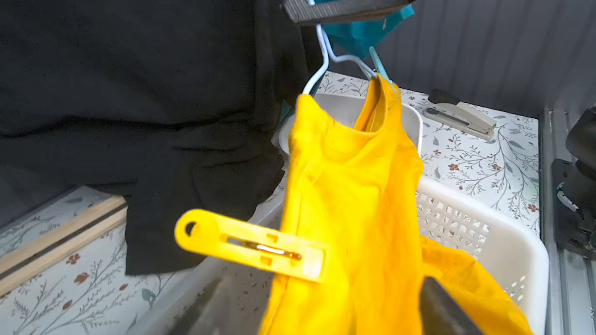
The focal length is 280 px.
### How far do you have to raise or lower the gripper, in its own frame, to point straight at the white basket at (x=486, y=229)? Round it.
15 cm down

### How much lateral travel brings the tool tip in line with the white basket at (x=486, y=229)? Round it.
18 cm right

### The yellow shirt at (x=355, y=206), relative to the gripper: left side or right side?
right

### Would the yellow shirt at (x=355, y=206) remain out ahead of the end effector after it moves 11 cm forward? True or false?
false

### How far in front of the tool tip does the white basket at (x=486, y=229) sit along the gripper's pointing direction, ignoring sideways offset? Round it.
17 cm

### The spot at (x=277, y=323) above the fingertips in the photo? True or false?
false

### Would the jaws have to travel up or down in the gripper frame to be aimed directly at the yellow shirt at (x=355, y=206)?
down

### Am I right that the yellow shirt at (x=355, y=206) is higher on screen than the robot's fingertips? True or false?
true

